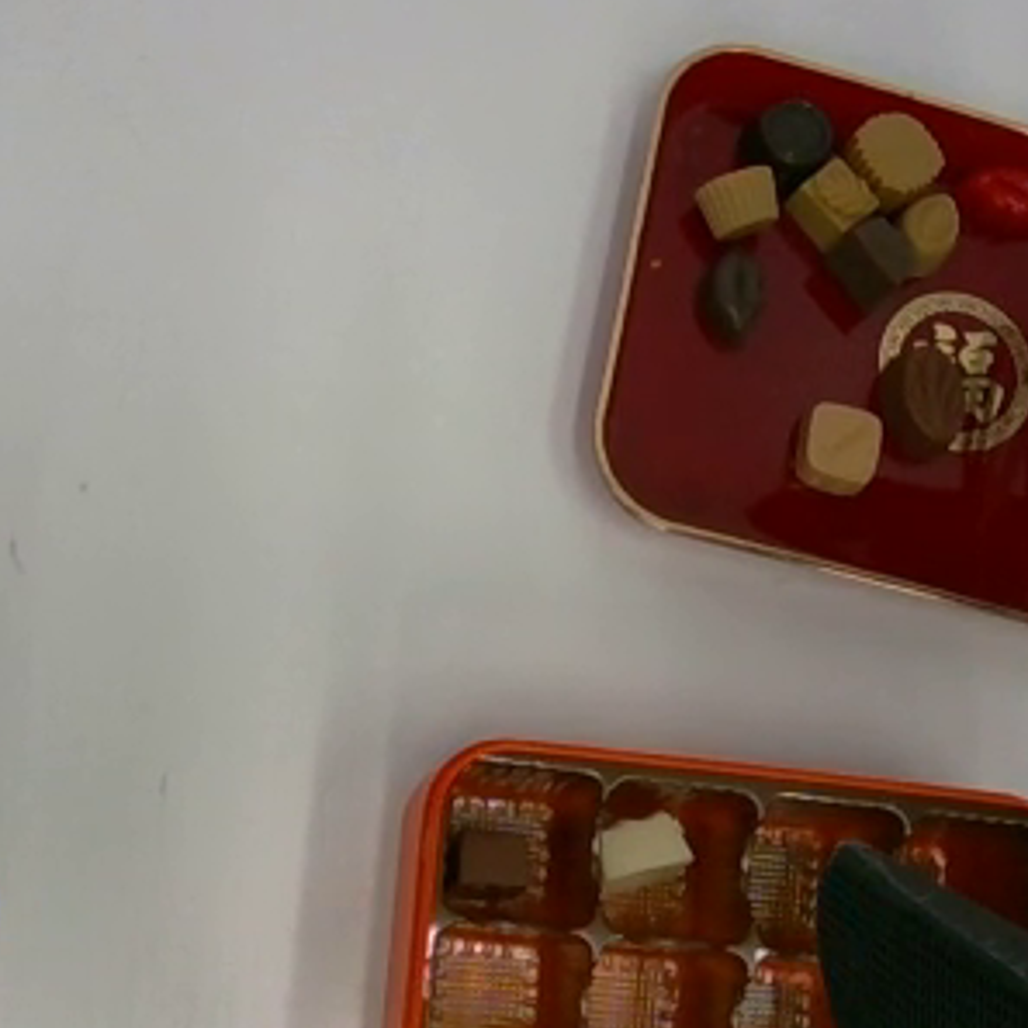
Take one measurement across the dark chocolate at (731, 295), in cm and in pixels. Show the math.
Actual size ≈ 2.8 cm
Edges: (713, 332), (752, 255)
Size in pixels = sqrt((752 - 713)^2 + (332 - 255)^2) = 86 px
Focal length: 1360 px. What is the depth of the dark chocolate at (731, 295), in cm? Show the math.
Distance = focal length * actual size / size in pixels = 1360 * 2.8 / 86 = 44.3 cm
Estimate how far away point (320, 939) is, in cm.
39.5
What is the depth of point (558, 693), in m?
0.415
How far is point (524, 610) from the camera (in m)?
0.417
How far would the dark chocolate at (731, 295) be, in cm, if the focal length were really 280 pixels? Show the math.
Distance = focal length * actual size / size in pixels = 280 * 2.8 / 86 = 9.1 cm
